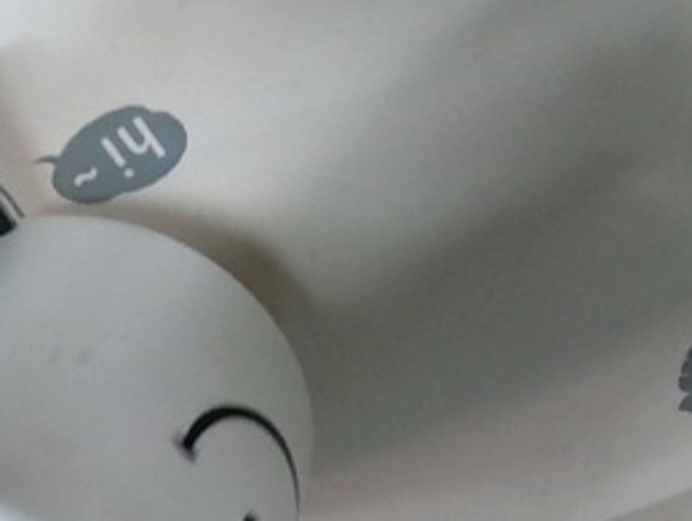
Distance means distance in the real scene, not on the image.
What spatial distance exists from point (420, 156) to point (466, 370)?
0.161ft

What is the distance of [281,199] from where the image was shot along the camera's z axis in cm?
20.7

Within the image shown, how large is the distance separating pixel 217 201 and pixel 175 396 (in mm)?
62

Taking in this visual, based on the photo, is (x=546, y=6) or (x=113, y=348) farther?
(x=546, y=6)

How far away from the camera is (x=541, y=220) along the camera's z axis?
8.40 inches

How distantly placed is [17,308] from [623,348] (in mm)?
131

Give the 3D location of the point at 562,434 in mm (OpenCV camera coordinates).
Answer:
(48, 39, 232)

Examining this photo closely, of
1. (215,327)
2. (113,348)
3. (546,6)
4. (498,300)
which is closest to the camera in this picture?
(113,348)

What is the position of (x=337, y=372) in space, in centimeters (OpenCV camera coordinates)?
(-0.2, 2.4, 22.2)

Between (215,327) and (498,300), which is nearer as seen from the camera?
(215,327)

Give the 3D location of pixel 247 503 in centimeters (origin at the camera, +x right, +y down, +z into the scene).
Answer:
(-1.5, 3.7, 15.4)

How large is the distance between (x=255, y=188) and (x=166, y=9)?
0.125 feet

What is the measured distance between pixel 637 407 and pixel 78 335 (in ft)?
0.432

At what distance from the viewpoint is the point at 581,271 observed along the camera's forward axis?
218mm

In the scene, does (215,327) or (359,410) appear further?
(359,410)

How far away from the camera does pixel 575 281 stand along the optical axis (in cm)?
21.9

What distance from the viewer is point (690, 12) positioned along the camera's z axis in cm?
20.0

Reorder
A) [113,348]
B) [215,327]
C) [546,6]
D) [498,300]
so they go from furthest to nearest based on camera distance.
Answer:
[498,300]
[546,6]
[215,327]
[113,348]

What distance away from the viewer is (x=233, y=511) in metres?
0.149

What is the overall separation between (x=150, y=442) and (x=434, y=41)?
97 mm

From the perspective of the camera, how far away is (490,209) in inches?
8.32

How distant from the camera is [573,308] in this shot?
22.1cm

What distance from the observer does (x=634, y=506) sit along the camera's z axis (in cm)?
24.0
